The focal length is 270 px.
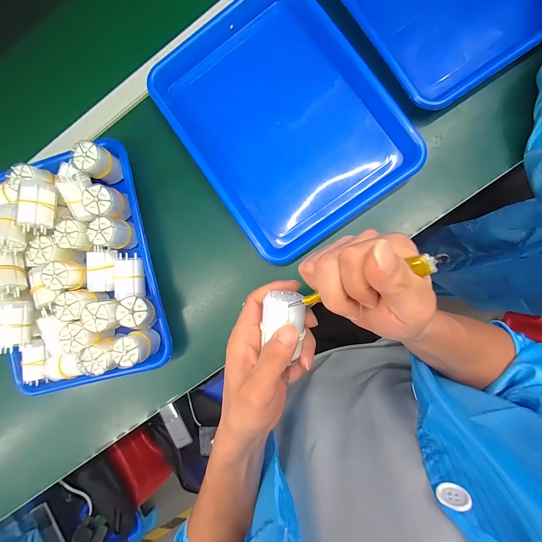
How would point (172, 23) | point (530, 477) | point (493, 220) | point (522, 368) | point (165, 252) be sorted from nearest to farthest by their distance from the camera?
point (530, 477)
point (522, 368)
point (165, 252)
point (493, 220)
point (172, 23)

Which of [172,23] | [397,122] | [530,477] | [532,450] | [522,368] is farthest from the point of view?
[172,23]

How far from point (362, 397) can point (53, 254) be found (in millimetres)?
450

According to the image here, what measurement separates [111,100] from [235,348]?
1.424 ft

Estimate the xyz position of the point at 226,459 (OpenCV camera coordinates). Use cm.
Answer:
(-4.0, 17.1, 24.8)

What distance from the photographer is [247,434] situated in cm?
22.5

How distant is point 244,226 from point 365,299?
21.7 cm

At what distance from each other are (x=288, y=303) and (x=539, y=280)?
564 millimetres

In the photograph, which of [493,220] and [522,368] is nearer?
[522,368]

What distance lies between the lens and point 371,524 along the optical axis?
201mm

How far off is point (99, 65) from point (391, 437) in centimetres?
81.8

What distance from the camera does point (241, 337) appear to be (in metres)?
0.238

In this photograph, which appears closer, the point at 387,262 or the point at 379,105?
the point at 387,262

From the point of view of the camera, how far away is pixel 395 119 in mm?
334

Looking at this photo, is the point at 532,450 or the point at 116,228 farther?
the point at 116,228

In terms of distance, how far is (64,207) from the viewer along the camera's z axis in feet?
1.210

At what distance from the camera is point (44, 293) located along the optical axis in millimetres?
365

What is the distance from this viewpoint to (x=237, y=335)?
240mm

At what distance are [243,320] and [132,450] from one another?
2.432 ft

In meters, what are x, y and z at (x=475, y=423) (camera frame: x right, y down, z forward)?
(0.179, 0.133, 0.237)

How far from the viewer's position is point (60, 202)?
0.362 m

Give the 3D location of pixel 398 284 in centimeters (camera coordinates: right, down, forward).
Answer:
(7.5, 0.8, 15.7)

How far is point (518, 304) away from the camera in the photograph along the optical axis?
22.99 inches
